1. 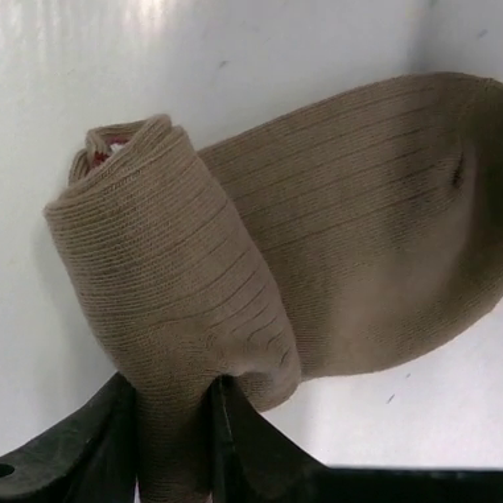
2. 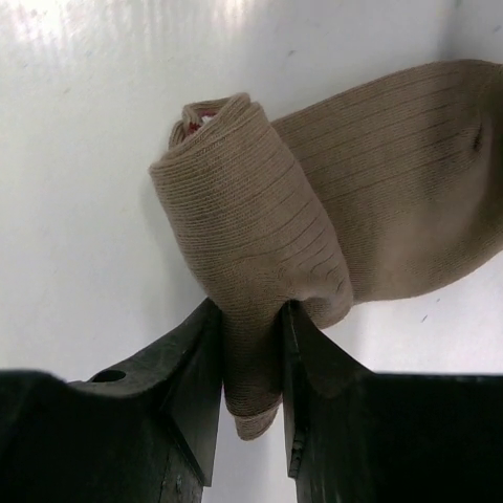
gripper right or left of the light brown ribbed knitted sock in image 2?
Left.

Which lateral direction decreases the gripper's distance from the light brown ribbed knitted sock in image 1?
Right.

